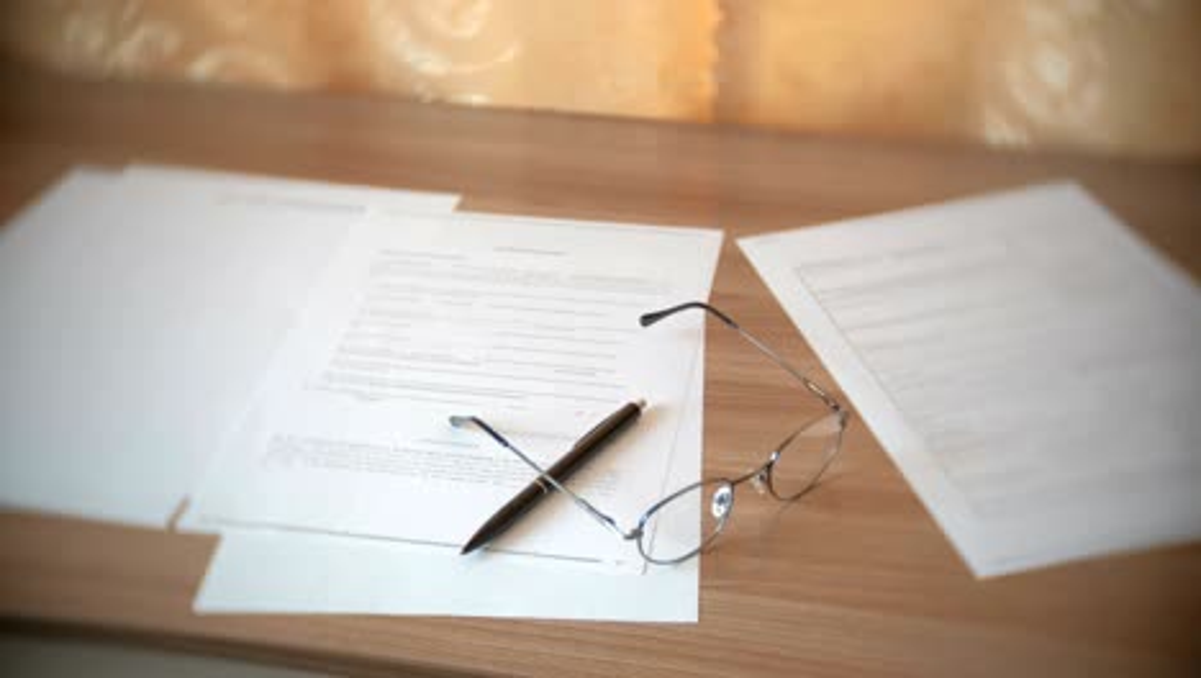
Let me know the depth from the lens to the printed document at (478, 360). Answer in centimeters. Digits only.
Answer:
84.4
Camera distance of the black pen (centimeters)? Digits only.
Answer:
77.9
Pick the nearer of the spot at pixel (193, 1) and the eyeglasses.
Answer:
eyeglasses
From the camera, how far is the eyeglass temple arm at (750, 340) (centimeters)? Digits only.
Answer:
84.7
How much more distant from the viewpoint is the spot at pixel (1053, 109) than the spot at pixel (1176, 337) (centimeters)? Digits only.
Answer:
17.7
